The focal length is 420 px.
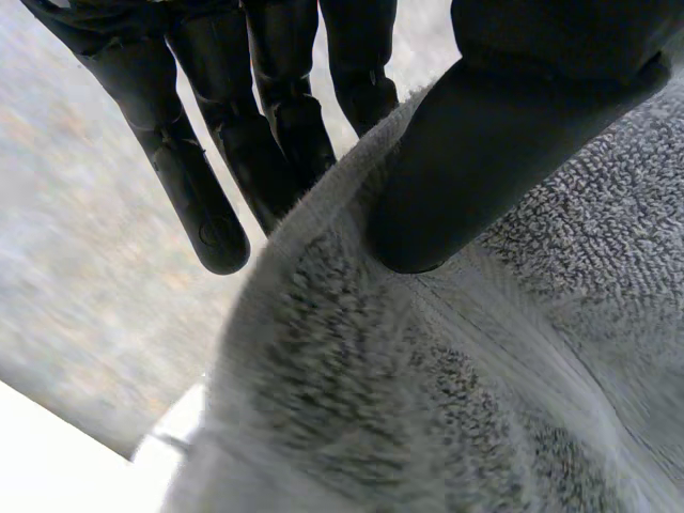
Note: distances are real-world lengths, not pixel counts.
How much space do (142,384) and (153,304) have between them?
0.131 meters

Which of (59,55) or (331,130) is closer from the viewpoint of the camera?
(59,55)

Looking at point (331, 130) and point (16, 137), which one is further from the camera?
point (331, 130)

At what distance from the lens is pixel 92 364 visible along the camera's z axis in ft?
2.049

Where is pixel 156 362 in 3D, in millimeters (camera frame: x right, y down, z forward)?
(-296, 163, 662)

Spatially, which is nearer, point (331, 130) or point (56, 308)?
point (56, 308)

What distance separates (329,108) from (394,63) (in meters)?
0.152

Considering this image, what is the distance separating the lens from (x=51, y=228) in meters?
0.575

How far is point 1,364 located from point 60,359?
69mm

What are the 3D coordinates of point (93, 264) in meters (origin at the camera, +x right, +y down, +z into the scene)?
(-0.361, 0.006, 0.603)

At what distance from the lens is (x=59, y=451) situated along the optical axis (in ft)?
1.806

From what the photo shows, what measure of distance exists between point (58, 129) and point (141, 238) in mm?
178

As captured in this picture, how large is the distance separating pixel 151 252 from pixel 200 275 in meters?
0.080

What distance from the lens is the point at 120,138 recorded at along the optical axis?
0.591m

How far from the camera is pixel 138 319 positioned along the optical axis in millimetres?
640

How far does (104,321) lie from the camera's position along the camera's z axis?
2.039 ft

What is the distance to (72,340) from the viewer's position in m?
0.608

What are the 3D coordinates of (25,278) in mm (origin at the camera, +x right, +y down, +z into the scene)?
(-438, 25, 573)

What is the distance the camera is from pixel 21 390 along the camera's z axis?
59.2cm

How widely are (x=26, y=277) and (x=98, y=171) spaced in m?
0.176

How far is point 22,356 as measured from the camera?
1.926 ft
